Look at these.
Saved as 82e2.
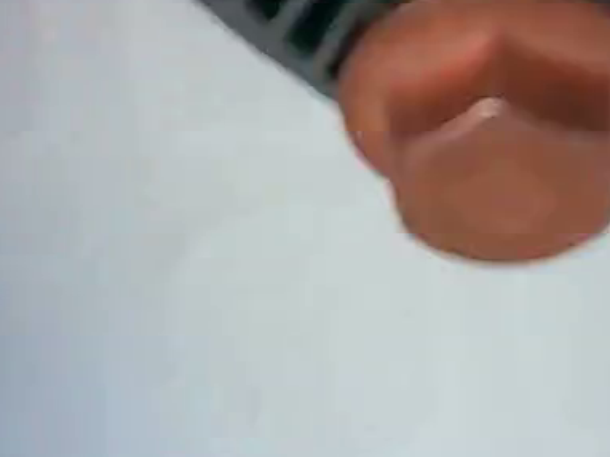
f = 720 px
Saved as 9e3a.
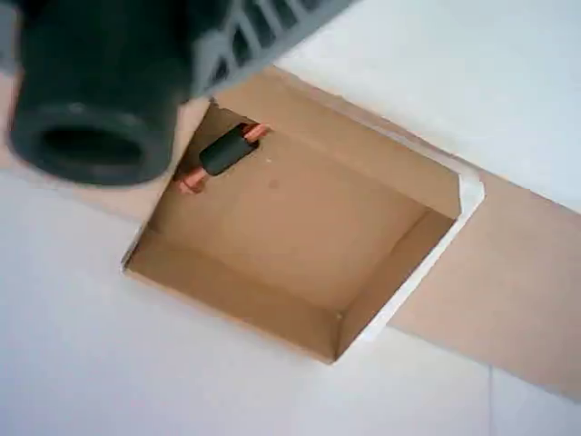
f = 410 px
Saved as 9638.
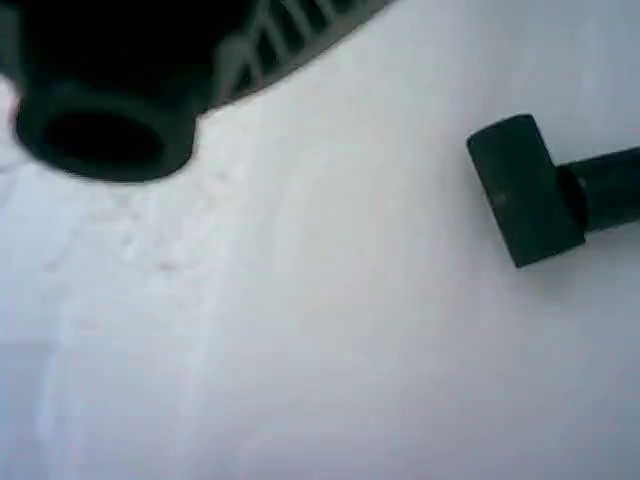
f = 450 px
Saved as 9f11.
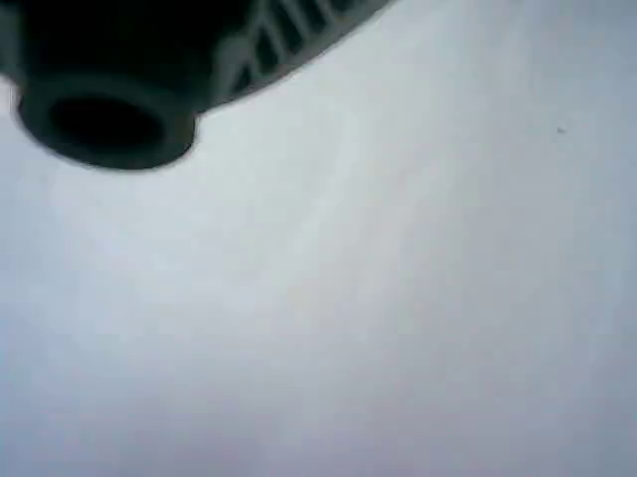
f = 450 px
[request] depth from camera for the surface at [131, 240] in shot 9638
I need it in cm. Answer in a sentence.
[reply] It's about 25 centimetres away.
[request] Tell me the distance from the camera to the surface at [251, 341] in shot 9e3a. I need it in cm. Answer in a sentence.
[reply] The camera is 46 centimetres from the surface at [251, 341] in shot 9e3a.
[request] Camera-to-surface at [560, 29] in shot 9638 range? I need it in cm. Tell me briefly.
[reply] Somewhere near 23 centimetres.
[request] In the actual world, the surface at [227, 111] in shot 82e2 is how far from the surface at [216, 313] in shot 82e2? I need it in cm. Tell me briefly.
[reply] About 9 centimetres.
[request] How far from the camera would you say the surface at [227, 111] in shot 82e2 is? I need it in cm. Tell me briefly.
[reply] Somewhere near 32 centimetres.
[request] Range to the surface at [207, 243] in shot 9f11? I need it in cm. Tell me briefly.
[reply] Roughly 23 centimetres.
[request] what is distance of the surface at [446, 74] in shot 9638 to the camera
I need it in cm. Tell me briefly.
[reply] Approximately 24 centimetres.
